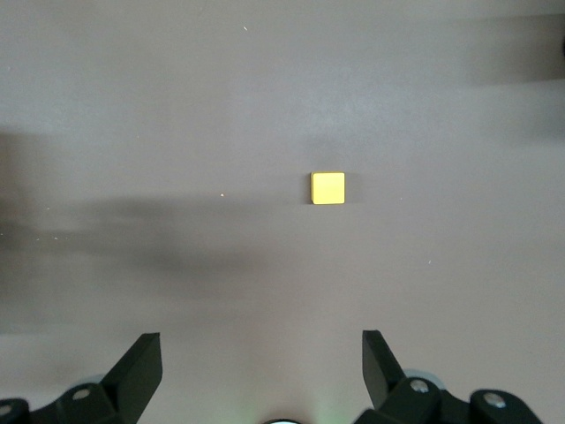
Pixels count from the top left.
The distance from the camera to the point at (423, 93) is 0.56 m.
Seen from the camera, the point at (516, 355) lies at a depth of 0.65 m.
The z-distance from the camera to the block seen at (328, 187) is 0.55 m.
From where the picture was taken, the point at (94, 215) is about 0.60 m away.
